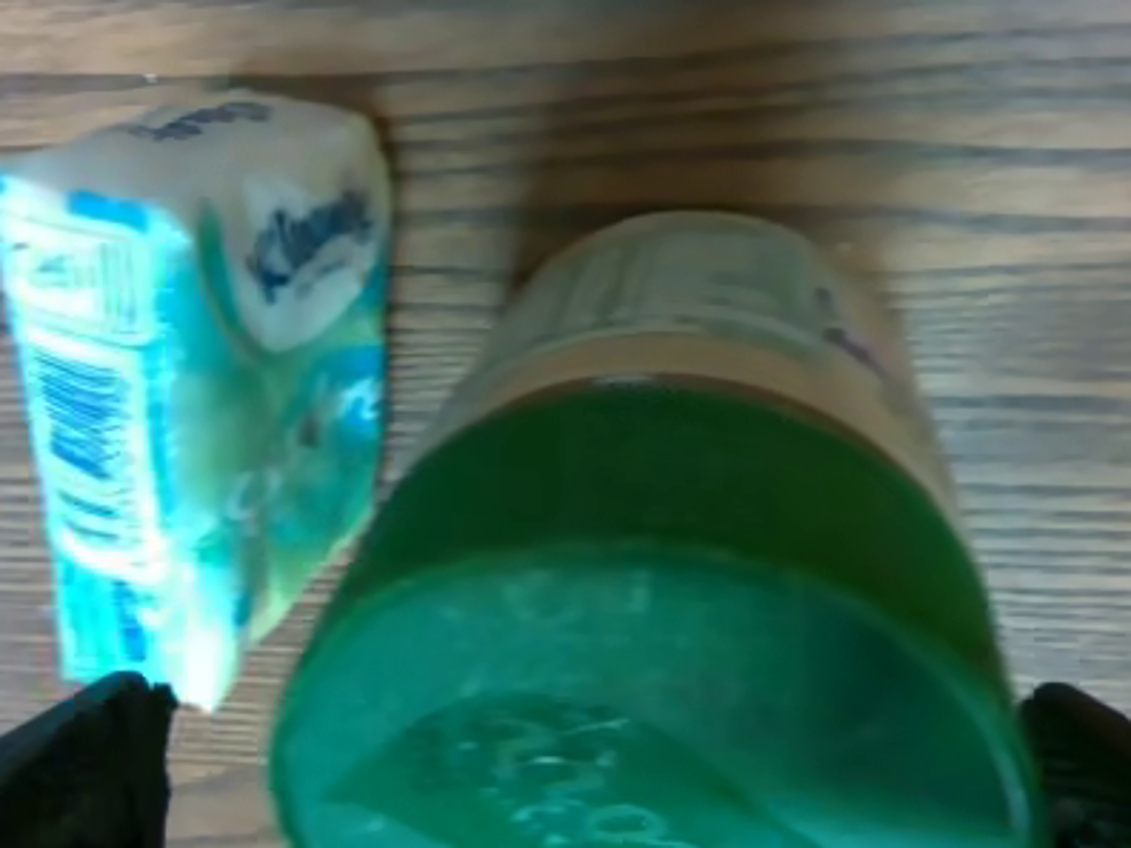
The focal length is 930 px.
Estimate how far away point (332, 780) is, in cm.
7.8
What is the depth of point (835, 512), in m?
0.07
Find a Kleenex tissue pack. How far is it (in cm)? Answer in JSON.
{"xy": [187, 224], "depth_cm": 9.6}
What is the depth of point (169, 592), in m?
0.12
